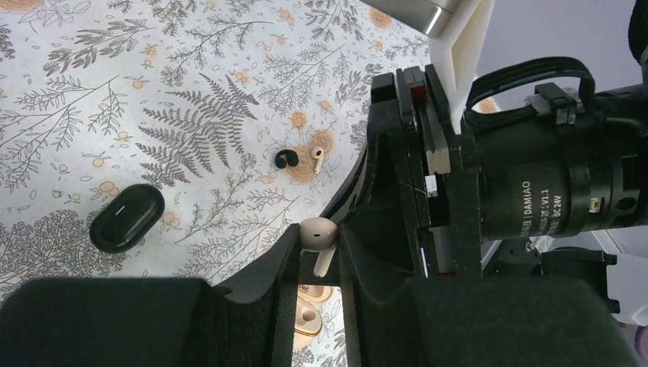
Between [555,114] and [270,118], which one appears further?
[270,118]

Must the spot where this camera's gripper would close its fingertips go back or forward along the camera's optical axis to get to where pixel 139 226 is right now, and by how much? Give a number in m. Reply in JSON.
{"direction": "forward", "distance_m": 0.135}

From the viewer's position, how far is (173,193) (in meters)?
0.322

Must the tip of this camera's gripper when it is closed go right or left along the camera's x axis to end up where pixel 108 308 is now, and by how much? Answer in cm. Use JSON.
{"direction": "left", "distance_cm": 1.9}

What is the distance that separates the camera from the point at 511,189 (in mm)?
124

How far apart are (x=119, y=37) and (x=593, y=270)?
21.54 inches

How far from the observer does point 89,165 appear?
297 millimetres

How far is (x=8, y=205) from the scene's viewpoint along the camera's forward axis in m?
0.267

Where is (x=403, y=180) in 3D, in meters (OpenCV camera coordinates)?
(0.029, -0.002, 0.123)

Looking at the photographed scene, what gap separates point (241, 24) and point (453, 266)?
0.377m

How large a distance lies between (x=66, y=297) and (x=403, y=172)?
0.105 metres

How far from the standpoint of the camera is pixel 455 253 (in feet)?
0.428

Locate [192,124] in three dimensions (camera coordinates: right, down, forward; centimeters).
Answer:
(-14.0, -6.6, 34.5)

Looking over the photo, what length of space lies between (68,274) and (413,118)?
12.22 inches

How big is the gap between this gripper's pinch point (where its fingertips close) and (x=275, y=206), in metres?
0.220

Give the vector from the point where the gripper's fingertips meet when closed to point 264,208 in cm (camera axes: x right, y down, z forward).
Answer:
(-6.4, 0.4, 20.8)

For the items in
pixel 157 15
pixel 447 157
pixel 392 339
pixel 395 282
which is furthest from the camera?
pixel 157 15

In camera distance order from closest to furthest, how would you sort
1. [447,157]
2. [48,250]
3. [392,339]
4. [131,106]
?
[392,339]
[447,157]
[48,250]
[131,106]

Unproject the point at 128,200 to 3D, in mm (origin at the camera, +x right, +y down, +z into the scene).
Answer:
(-172, 12, 285)

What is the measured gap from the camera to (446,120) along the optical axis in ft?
0.370

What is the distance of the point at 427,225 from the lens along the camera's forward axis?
132mm

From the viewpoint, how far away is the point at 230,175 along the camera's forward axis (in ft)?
1.145

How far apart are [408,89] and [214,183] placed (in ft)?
0.856

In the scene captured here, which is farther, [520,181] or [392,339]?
[520,181]

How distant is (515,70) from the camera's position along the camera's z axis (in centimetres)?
11.4

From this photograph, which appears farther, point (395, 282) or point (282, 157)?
point (282, 157)

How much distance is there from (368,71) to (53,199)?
38.9 cm
